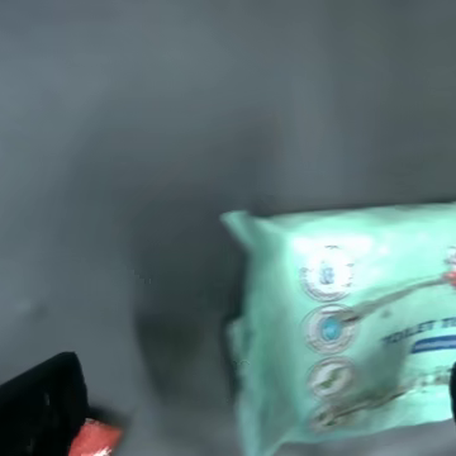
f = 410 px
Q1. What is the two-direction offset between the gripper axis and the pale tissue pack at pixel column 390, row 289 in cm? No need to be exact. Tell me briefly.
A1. The offset is 3 centimetres to the right and 1 centimetre up.

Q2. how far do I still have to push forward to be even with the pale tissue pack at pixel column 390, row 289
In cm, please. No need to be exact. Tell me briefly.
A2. Around 2 centimetres forward.

